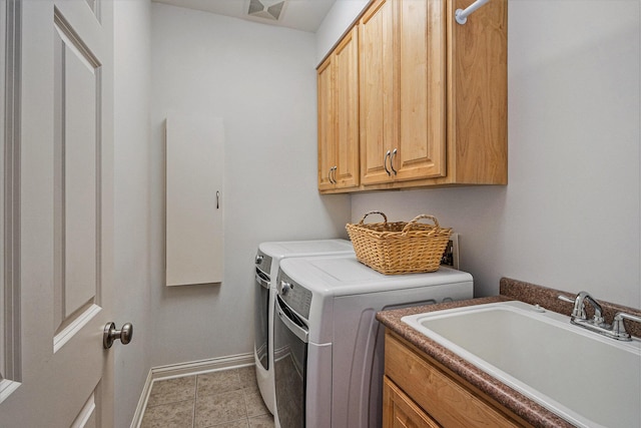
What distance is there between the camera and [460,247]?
61.9 inches

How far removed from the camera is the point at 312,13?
2.38 metres

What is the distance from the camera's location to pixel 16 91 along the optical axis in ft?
1.47

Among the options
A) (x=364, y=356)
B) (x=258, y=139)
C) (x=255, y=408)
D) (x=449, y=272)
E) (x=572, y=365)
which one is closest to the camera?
(x=572, y=365)

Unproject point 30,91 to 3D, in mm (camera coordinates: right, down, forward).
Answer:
(-445, -188, 480)

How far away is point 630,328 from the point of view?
91cm

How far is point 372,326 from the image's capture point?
1.18 meters

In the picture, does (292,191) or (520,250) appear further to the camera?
(292,191)

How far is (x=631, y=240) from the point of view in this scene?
934 millimetres

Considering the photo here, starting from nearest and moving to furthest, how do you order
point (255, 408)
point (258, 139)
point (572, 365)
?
point (572, 365)
point (255, 408)
point (258, 139)

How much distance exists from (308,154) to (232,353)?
1717mm

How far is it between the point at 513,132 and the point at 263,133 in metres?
1.80

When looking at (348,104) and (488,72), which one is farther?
(348,104)

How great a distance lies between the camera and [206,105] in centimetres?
239

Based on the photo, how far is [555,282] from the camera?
45.1 inches

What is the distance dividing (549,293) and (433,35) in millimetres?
1096

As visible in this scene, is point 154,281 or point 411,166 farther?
point 154,281

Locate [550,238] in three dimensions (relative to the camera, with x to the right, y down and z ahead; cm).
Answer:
(85, 9, 116)

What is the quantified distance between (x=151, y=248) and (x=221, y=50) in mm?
1583

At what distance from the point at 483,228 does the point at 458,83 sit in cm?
65

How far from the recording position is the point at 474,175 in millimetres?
1249

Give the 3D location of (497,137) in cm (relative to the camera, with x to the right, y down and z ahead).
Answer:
(73, -32, 130)

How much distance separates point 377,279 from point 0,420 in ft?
3.57
